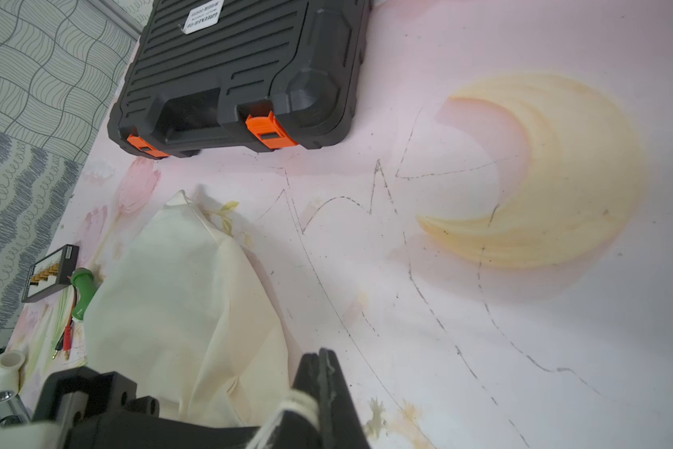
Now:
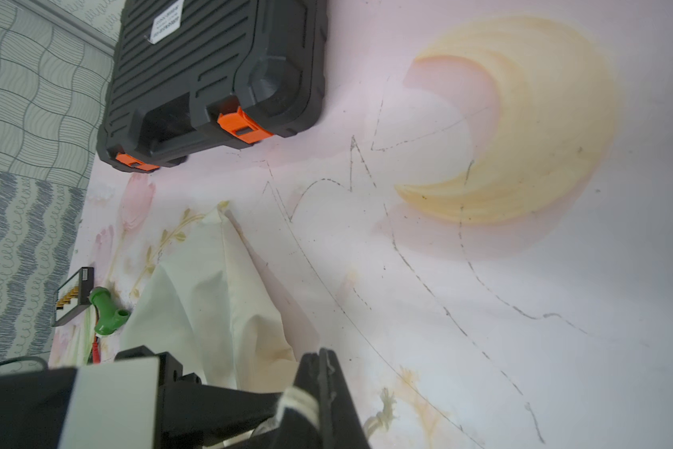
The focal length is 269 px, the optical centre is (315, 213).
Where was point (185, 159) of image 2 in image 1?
[198, 153]
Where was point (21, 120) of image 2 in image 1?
[28, 83]
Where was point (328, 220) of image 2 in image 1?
[343, 238]
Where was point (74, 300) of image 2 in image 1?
[52, 277]
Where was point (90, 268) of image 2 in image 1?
[75, 247]
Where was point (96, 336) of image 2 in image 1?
[72, 319]
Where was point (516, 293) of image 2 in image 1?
[531, 342]
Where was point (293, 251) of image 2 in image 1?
[302, 264]
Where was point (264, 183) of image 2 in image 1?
[279, 191]
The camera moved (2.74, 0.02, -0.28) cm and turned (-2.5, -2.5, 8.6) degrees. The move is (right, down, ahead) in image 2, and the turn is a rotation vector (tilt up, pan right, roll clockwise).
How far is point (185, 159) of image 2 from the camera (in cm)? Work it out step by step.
Same point in image 1: (198, 153)
Lens distortion: small
Corrected for the turn = (198, 153) rotated by (2.5, 2.5, -8.6) degrees = (202, 159)
Parallax in x = 202 − 185 = 17 px
Pixels from centre = 202 − 315 = -113 px
Depth = (focal length × move right − pixels from centre × move ahead) ÷ parallax = (269 × 2.74 − (-113) × (-0.28)) ÷ 17 = (737.06 − 31.64) ÷ 17 = 705.42 ÷ 17 = 41.5 cm
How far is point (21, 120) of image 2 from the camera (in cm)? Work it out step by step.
Same point in image 1: (28, 83)
Lens distortion: small, but non-square pixels can throw off triangulation
Depth ≈ 56.3 cm
